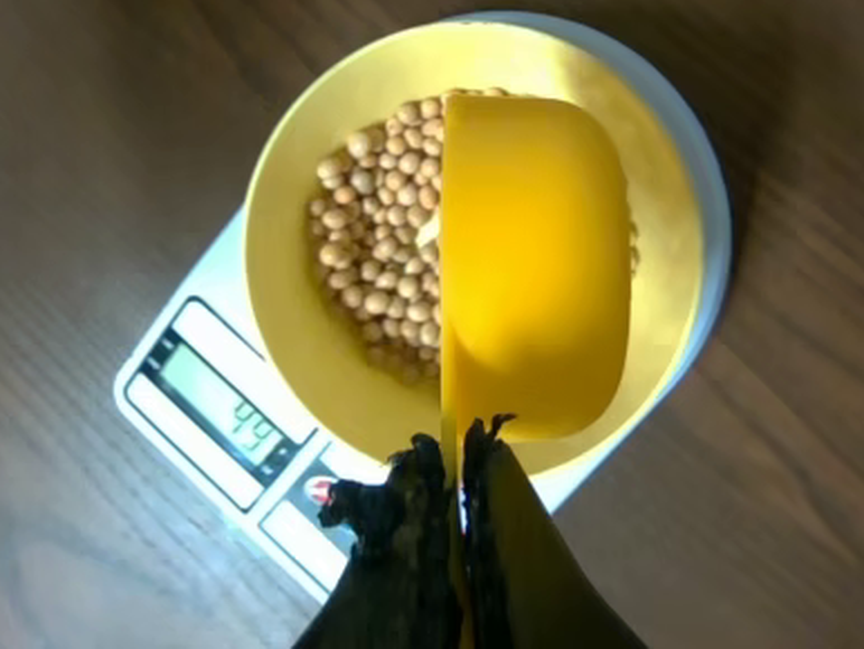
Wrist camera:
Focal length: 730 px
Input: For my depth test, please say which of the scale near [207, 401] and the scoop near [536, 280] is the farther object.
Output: Checking the scale near [207, 401] against the scoop near [536, 280], the farther from the camera turns out to be the scale.
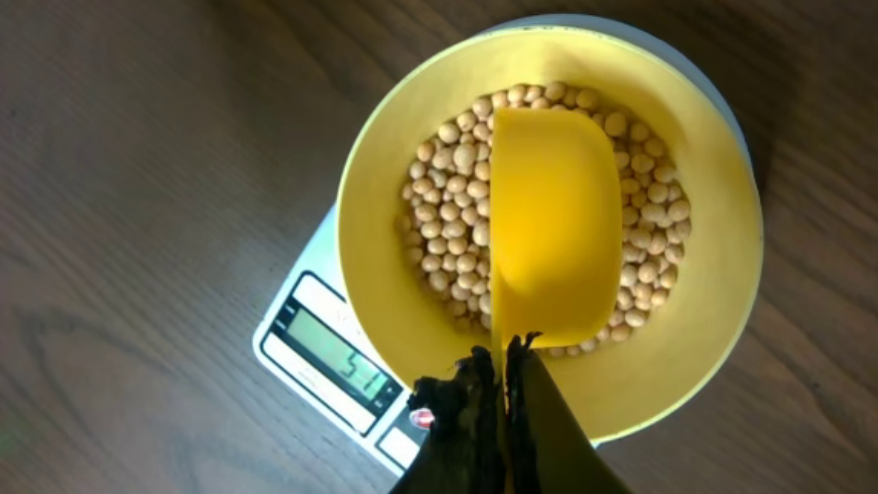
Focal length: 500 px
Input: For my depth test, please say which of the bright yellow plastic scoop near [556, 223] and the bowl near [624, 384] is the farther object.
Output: Checking the bright yellow plastic scoop near [556, 223] against the bowl near [624, 384], the farther from the camera turns out to be the bowl.
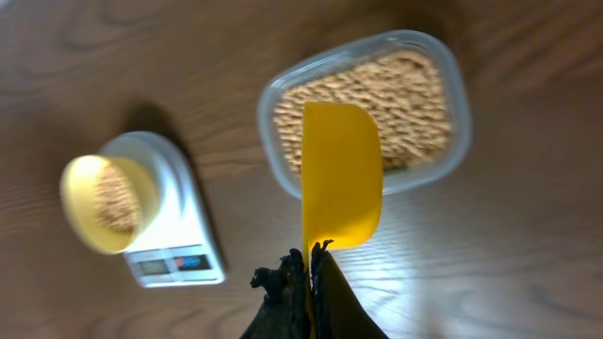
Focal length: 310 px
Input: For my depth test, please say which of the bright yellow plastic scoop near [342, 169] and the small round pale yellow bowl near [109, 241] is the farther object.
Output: Checking the bright yellow plastic scoop near [342, 169] against the small round pale yellow bowl near [109, 241], the farther from the camera turns out to be the small round pale yellow bowl.
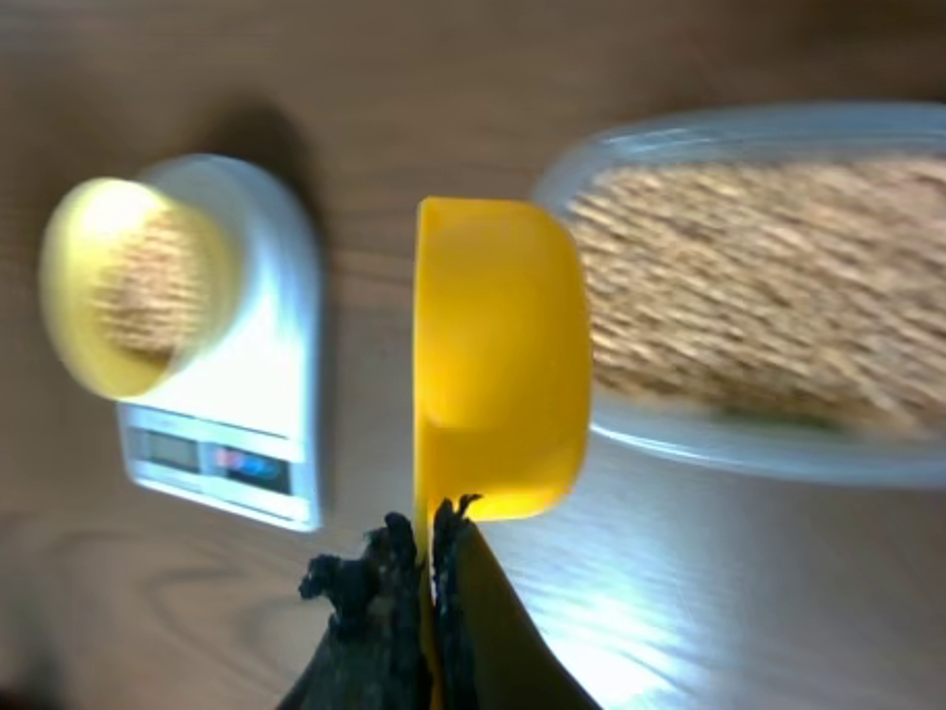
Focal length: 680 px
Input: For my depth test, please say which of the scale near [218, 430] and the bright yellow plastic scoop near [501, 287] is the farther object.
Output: Checking the scale near [218, 430] against the bright yellow plastic scoop near [501, 287], the farther from the camera turns out to be the scale.
